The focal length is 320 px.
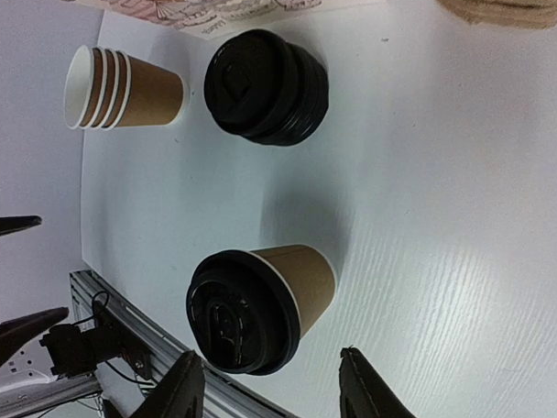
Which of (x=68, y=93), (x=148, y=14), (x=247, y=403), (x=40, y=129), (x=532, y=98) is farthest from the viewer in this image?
(x=40, y=129)

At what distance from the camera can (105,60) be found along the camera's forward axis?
0.806 feet

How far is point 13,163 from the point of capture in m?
0.43

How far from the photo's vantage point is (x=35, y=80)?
421 millimetres

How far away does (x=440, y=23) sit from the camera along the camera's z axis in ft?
0.63

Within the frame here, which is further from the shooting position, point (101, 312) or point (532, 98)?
point (101, 312)

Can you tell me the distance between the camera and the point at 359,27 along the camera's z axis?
0.23 metres

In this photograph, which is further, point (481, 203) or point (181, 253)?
point (181, 253)

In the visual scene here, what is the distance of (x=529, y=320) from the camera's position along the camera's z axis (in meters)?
0.17

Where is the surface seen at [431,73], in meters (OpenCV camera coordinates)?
(0.115, -0.101, 0.202)

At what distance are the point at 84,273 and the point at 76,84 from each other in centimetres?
46.6

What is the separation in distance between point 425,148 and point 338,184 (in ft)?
0.25

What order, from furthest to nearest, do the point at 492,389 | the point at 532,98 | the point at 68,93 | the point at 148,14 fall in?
the point at 68,93, the point at 148,14, the point at 492,389, the point at 532,98

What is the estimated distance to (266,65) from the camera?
0.21 metres

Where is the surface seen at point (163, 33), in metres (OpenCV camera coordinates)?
(-0.159, -0.244, 0.371)

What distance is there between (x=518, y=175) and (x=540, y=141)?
30 mm

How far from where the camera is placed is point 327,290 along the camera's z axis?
0.25m

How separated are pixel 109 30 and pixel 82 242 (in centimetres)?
43.3

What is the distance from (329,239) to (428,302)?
0.321 feet

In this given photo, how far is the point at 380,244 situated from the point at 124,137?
1.318 ft

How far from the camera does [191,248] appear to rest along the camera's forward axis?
366 mm

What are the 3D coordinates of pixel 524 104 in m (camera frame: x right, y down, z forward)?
(0.173, -0.072, 0.166)

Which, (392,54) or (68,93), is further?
(68,93)
